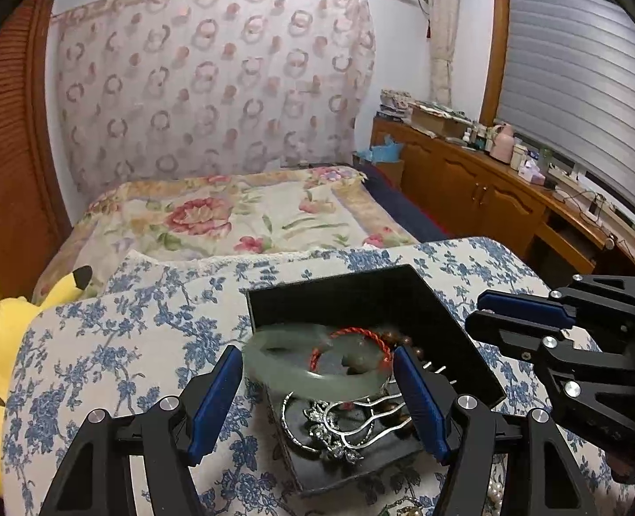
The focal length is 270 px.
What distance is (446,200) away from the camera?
1489 mm

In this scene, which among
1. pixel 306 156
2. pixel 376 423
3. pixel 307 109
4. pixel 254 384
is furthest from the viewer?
pixel 306 156

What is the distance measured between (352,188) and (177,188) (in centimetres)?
79.3

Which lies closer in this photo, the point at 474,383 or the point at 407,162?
the point at 474,383

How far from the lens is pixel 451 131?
143.7 cm

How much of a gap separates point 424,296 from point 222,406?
0.528ft

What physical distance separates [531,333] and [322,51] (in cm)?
208.1

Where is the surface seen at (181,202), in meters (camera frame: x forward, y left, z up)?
(1.008, 0.558, 0.237)

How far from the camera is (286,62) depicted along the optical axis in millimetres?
1519

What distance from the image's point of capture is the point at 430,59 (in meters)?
1.610

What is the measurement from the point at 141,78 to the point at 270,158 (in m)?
1.169

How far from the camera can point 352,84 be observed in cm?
172.9

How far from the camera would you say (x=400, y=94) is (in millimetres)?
1859

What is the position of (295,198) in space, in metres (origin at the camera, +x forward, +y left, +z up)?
(1.080, 0.090, 0.243)

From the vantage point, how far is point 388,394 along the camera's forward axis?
0.533 feet

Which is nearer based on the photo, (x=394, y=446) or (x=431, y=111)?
(x=394, y=446)

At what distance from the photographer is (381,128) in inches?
76.62

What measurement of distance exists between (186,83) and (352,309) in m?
1.894

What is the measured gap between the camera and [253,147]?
1.833 metres

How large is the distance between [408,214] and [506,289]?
0.795 metres

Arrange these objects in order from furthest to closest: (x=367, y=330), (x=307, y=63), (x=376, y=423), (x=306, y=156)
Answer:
(x=306, y=156) → (x=307, y=63) → (x=367, y=330) → (x=376, y=423)

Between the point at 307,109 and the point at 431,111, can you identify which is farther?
the point at 307,109

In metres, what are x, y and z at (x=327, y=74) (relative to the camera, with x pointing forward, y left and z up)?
(1.643, -0.069, 1.335)
